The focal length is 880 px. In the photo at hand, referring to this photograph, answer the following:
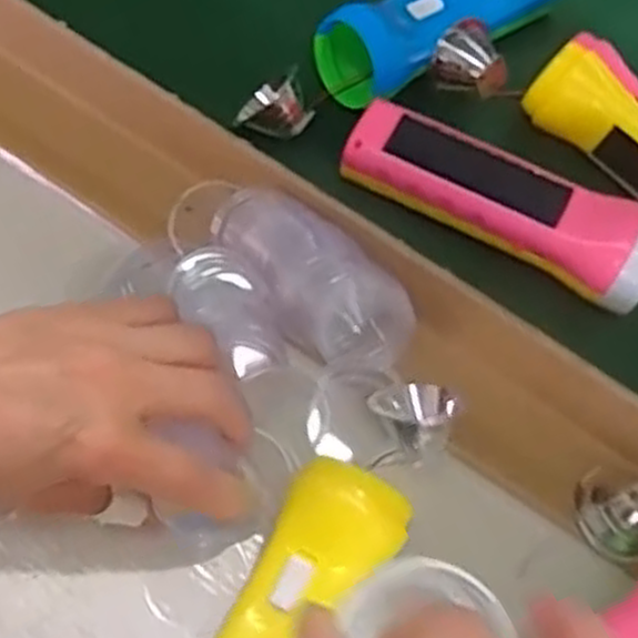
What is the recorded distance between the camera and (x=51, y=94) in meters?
0.441

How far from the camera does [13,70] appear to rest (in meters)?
0.442

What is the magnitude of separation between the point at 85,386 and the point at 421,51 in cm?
27.9

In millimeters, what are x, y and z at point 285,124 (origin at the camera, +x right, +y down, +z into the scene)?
(-18, -101, 461)

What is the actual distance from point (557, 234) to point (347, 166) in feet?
0.362

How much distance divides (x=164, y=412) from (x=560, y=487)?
0.197 m

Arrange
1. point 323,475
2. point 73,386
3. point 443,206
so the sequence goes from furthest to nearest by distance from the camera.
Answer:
point 443,206
point 323,475
point 73,386

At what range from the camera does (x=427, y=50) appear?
48.0 centimetres

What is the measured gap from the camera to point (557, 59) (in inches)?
18.74

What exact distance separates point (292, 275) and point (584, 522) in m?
0.172

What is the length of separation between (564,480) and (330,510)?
0.126m

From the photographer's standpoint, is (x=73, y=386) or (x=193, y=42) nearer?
(x=73, y=386)

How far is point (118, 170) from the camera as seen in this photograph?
44.8 cm

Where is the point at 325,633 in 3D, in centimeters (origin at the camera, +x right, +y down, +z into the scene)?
(0.1, 8.8, 24.2)

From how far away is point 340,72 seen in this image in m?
0.498

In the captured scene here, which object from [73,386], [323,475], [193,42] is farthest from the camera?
[193,42]

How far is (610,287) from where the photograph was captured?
433 mm

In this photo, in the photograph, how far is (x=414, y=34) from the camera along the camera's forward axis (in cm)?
47.6

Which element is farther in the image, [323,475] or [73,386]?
[323,475]

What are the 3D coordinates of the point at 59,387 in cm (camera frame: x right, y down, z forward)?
(-9.0, 2.4, 29.7)

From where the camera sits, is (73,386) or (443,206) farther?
(443,206)

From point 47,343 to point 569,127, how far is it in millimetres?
309

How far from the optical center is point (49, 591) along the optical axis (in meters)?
0.354
